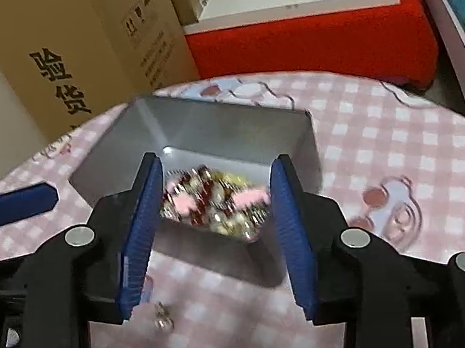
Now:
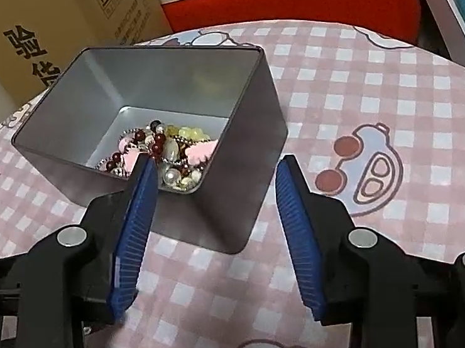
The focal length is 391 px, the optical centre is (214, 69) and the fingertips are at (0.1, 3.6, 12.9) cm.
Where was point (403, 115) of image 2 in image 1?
[424, 170]
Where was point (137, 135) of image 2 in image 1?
[183, 177]
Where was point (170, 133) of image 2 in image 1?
[216, 179]
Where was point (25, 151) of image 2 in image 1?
[82, 191]
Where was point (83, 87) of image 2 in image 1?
[133, 130]
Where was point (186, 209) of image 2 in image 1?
[233, 249]
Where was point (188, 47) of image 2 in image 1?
[237, 103]
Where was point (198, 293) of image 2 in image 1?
[241, 322]
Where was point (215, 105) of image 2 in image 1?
[256, 154]
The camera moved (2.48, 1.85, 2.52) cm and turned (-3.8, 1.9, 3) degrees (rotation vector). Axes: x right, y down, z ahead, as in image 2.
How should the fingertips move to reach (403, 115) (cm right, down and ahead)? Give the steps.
Same point in image 1: (424, 170)
Lens distortion: too large to triangulate
Depth by eye: about 21.9 cm
Right of the camera: about 11.6 cm
Down from the camera: about 2.9 cm
Offset = (right, down, depth) - fingertips = (11.6, 2.9, 21.9) - (0.1, 3.6, 12.9) = (11.5, -0.7, 9.0) cm
Would closing now pinch that exact spot? no
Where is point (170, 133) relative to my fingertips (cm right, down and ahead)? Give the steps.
Same point in image 1: (216, 179)
Lens distortion: small
With the camera's turn undone = (216, 179) rotated by (3.8, -1.9, -3) degrees = (208, 152)
Shift in x = 208 - 170 = 38 px
Pixels from centre = 208 - 214 = -6 px
Depth = (focal length * move right - pixels from centre * move ahead) / shift = (391 * 2.48 - (-6) * 2.52) / 38 = (969.68 - (-15.12)) / 38 = 984.8 / 38 = 25.9 cm
Right of the camera: about -2.9 cm
Down from the camera: about 4.4 cm
Offset = (right, down, depth) - fingertips = (-2.9, 4.4, 25.9) - (0.1, 3.6, 12.9) = (-3.0, 0.8, 13.0) cm
Would closing now pinch that exact spot? no
